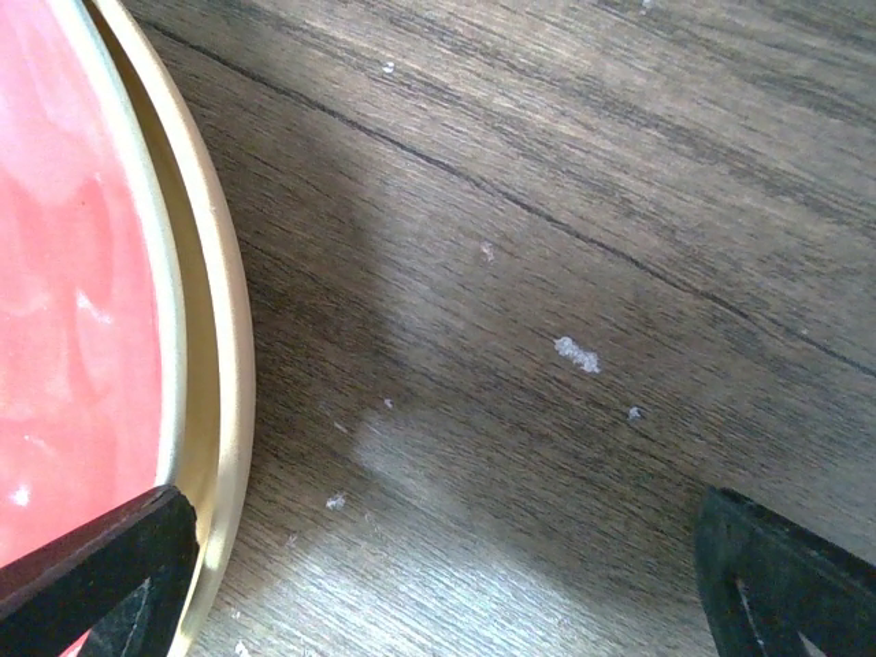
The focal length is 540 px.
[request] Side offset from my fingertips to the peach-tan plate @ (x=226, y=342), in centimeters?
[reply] Left by 3.6 centimeters.
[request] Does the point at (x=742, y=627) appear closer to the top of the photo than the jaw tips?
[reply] No.
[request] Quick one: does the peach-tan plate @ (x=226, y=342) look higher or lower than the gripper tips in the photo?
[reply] Higher.
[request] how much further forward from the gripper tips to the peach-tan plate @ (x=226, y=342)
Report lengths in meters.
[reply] 0.006 meters.
